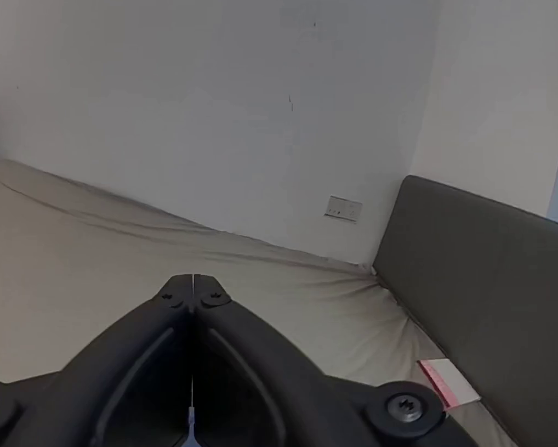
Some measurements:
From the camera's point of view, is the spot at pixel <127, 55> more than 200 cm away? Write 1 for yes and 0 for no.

0

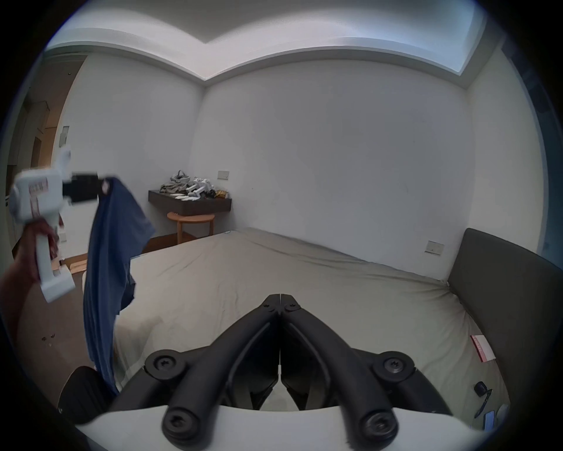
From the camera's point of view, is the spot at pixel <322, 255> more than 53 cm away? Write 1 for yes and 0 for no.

1

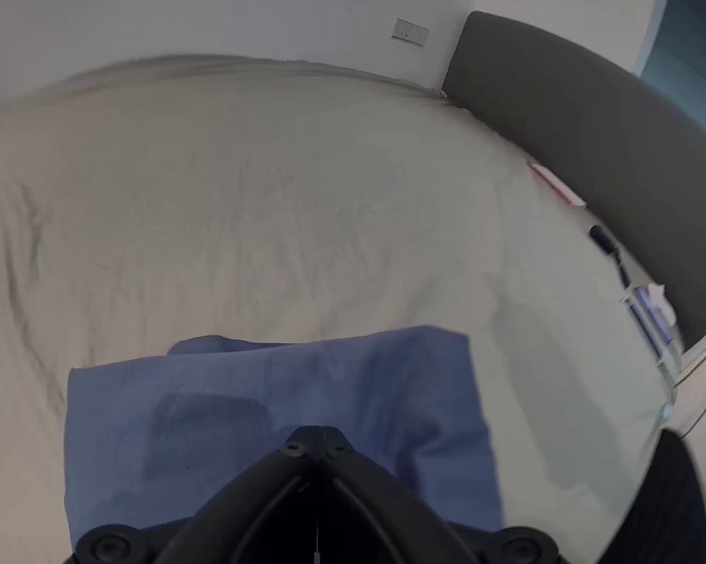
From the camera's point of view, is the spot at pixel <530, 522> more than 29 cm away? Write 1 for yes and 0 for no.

0

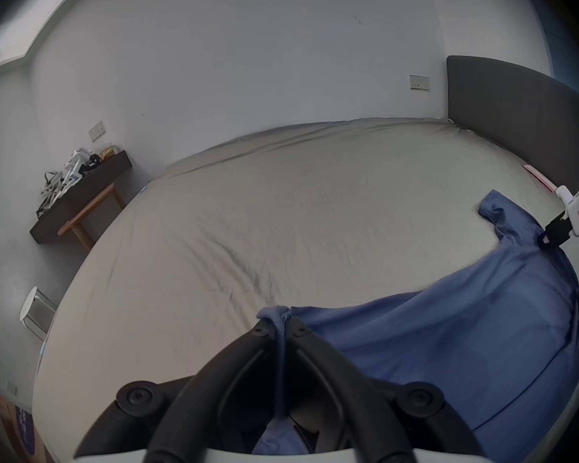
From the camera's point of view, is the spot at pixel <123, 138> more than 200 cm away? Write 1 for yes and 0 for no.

0

